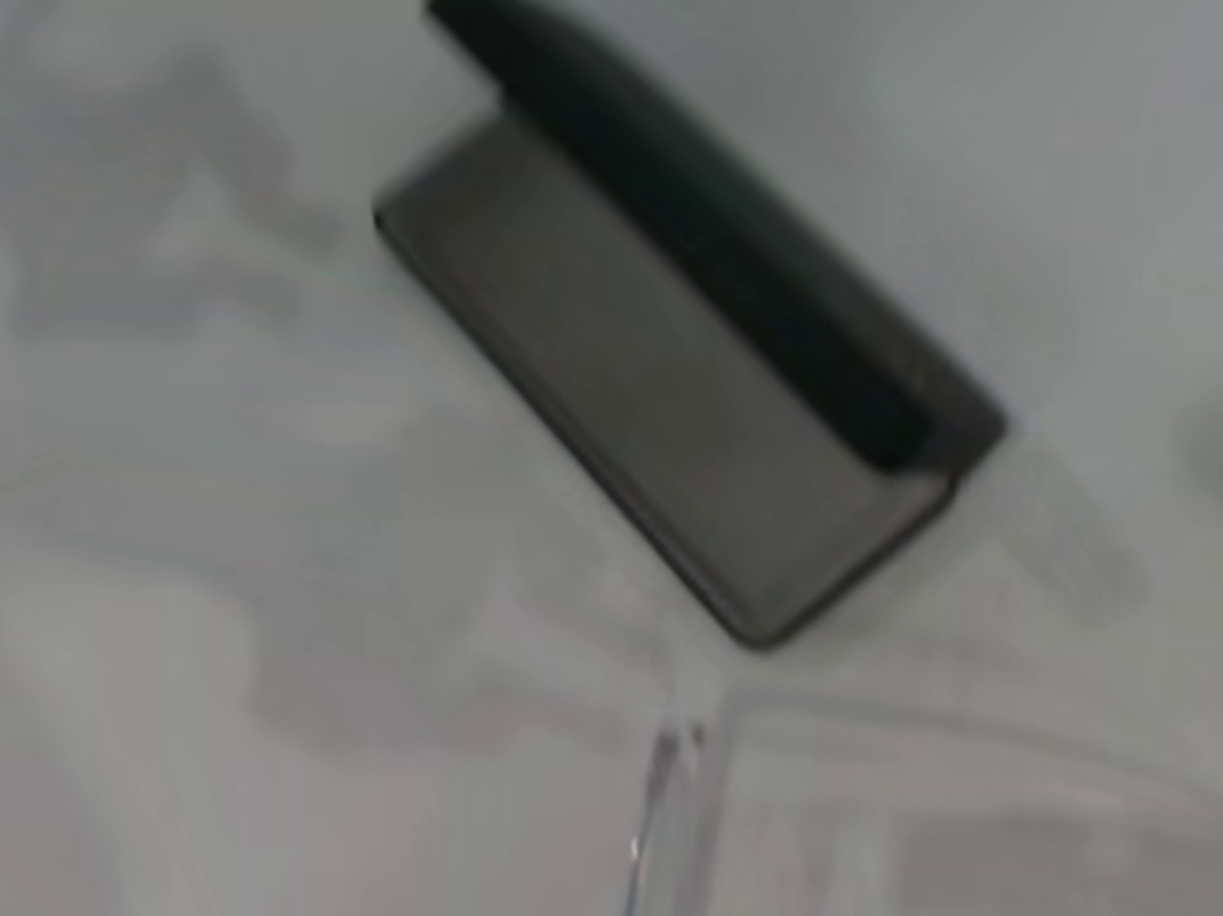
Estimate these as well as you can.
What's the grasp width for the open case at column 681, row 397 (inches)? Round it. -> Around 3 in.
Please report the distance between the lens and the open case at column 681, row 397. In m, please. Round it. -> Around 0.40 m.
